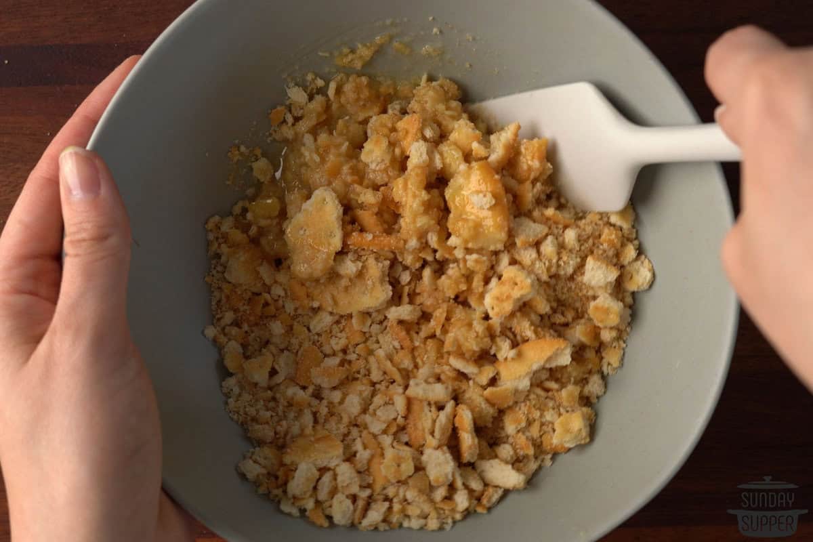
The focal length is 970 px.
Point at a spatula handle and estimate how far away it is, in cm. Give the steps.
Pixel: (683, 145)
Edge pixels: (631, 142), (739, 148)
Apparent span = √((739 - 631)² + (148 - 142)²) = 108 px
Actual span ≈ 3.6 cm
Depth = focal length × actual span / apparent span = 970 × 3.6 / 108 = 32.3 cm
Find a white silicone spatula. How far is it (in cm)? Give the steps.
Pixel: (601, 141)
Edge pixels: (472, 111), (736, 160)
Apparent span = √((736 - 472)² + (160 - 111)²) = 269 px
Actual span ≈ 9.7 cm
Depth = focal length × actual span / apparent span = 970 × 9.7 / 269 = 35.0 cm
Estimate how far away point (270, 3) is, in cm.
34.1
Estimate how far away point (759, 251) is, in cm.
25.6
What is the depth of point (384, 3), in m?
0.36
